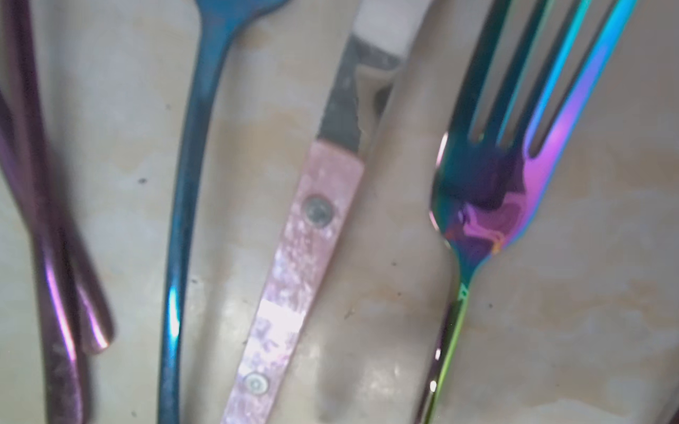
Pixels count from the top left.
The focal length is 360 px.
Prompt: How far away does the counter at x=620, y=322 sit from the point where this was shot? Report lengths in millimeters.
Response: 79 mm.

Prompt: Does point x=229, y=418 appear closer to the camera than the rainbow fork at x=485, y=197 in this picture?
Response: No.

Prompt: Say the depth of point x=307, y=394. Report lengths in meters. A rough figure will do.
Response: 0.10 m.

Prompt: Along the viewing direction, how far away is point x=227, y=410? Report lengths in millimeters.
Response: 104 mm.

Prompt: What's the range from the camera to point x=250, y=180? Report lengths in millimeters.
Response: 85 mm.

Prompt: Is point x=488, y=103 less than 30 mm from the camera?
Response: No.

